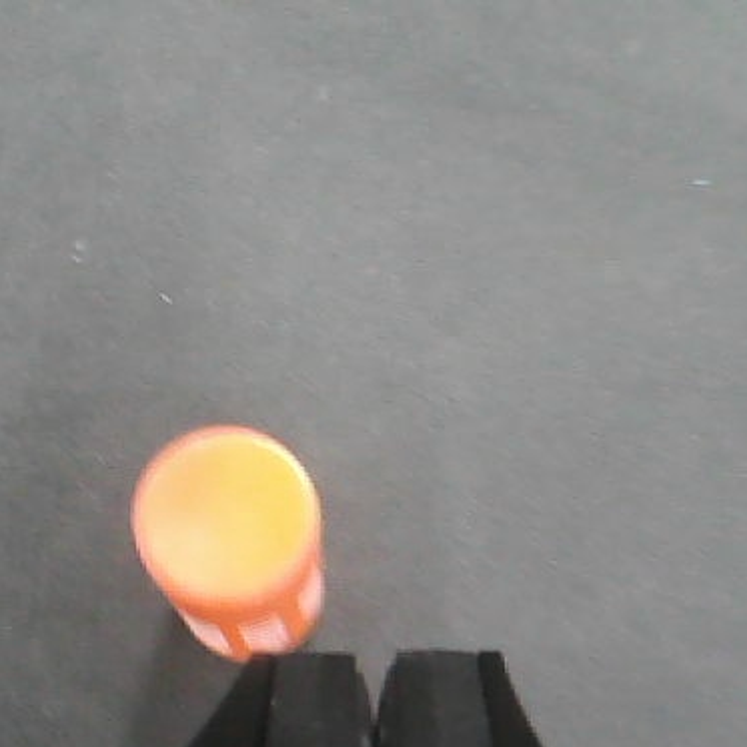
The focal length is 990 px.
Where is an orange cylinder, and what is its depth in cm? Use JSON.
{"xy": [227, 515], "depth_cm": 24.6}
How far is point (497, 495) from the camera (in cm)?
32.4
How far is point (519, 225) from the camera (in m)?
0.368
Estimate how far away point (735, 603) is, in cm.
31.2
